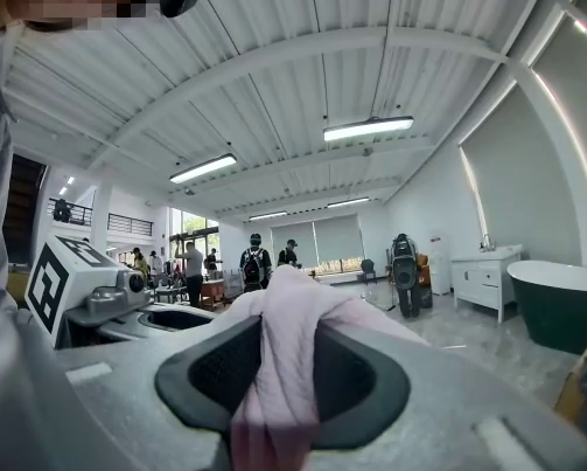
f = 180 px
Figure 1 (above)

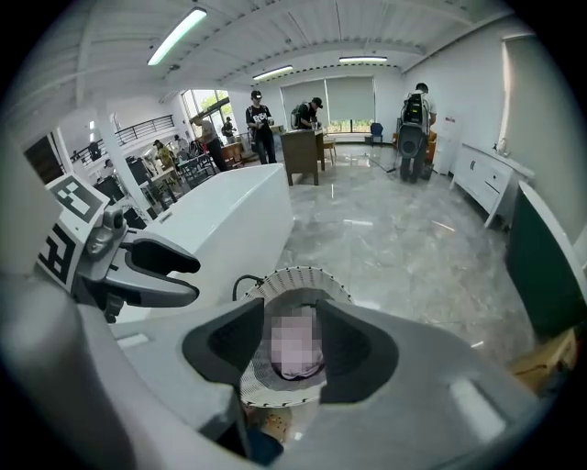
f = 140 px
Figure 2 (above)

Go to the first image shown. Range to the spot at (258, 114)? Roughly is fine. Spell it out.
one hundred eighty-five centimetres
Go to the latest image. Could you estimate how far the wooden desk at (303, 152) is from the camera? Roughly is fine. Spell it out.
one hundred seventy centimetres
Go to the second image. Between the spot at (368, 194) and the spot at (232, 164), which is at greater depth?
the spot at (232, 164)
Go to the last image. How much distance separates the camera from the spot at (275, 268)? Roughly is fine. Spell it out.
one hundred centimetres
